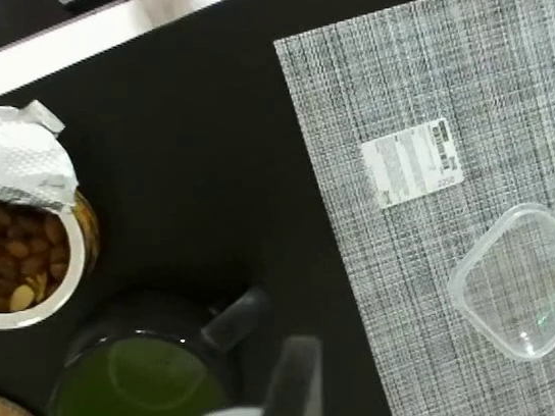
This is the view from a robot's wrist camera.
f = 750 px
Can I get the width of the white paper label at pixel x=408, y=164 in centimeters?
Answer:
6.3 cm
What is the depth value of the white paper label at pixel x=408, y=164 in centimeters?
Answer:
50.5 cm
